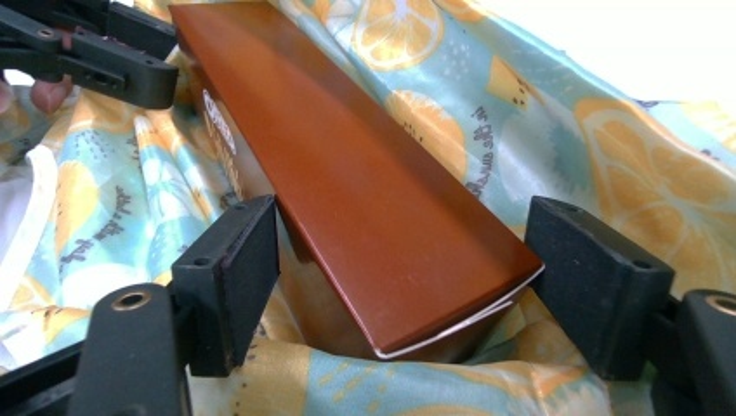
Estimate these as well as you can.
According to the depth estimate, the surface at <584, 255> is 75 mm from the camera.
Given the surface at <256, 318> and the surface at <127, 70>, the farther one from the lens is the surface at <127, 70>.
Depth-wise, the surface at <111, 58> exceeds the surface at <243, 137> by 46 mm.
